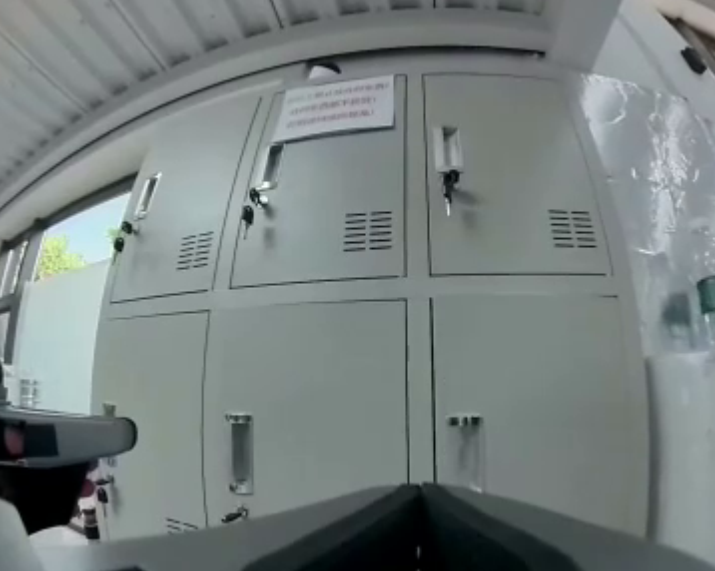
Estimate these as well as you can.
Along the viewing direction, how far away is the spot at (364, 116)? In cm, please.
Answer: 50.7
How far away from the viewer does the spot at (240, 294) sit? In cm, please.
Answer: 44.0
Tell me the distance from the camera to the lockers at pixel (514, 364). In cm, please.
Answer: 31.8
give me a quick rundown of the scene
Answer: A bank of pale grey metal lockers fills most of the view, with keys hanging from the top row and a paper sign stuck up near the top. There's a window with some greenery outside on the left and shiny clear plastic on the right. Dark gripper parts show along the bottom edge.
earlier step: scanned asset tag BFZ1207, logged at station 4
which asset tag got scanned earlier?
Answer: BFZ1207
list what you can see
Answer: Lockers, keys, handles, paper sign, window, clear plastic sheeting, ribbed ceiling, gripper
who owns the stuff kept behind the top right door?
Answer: Can't tell from the photo.
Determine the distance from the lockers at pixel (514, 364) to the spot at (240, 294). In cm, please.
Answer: 38.5
